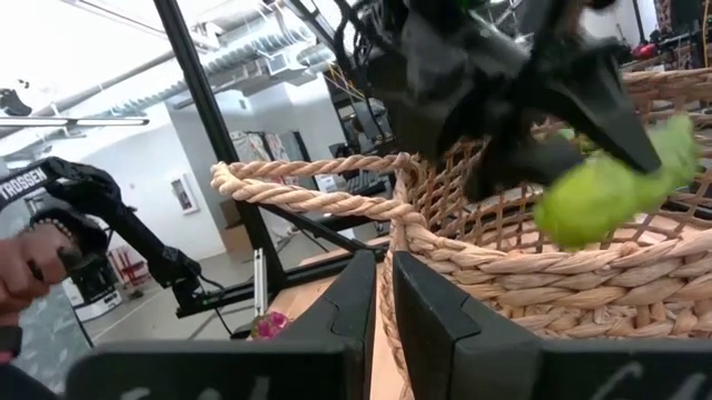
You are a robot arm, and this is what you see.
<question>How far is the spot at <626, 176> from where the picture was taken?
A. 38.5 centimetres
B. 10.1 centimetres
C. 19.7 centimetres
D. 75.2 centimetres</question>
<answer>C. 19.7 centimetres</answer>
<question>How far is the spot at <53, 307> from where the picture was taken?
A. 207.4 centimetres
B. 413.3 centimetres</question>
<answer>A. 207.4 centimetres</answer>
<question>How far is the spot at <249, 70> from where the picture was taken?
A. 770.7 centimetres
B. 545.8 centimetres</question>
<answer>B. 545.8 centimetres</answer>
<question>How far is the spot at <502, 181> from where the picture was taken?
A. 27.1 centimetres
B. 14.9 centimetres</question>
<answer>A. 27.1 centimetres</answer>
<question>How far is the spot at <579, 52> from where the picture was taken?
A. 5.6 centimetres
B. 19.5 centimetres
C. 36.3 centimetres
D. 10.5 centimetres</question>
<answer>B. 19.5 centimetres</answer>
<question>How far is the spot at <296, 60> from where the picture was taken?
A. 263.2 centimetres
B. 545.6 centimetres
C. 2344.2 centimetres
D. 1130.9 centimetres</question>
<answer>B. 545.6 centimetres</answer>
